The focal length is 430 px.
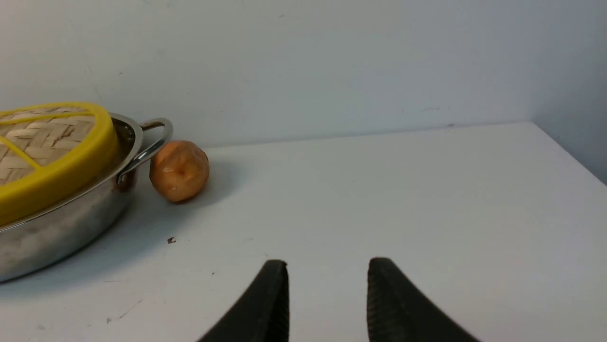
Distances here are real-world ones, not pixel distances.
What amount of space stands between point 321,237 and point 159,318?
152 millimetres

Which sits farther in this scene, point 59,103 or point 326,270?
point 59,103

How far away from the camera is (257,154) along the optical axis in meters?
0.56

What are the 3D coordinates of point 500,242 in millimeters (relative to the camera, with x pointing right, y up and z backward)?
(169, -57, -370)

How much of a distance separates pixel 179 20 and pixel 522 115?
18.00 inches

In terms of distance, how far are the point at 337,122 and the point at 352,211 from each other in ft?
0.63

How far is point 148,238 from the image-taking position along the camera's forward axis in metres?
0.42

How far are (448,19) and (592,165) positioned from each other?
0.31 metres

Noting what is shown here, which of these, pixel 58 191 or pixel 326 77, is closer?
pixel 58 191

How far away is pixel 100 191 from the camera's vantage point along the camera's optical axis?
0.37m

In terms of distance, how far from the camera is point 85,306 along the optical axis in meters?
0.34

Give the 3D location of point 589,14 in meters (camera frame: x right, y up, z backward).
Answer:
(0.335, 0.188, -0.503)

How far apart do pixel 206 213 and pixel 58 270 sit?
14.1 centimetres

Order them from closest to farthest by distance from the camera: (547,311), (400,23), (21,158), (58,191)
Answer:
(547,311) < (58,191) < (21,158) < (400,23)

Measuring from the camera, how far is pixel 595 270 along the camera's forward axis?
33.3 cm

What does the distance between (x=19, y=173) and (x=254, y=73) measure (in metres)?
0.28

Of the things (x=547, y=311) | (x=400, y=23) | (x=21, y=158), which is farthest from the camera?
(x=400, y=23)

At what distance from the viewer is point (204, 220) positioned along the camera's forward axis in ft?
1.43

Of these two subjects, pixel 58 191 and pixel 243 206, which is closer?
pixel 58 191

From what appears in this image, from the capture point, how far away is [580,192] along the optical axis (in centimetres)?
42.5

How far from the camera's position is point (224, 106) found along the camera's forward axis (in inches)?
22.69

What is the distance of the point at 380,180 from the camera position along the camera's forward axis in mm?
474

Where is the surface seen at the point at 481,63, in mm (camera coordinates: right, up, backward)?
(223, 140, -539)
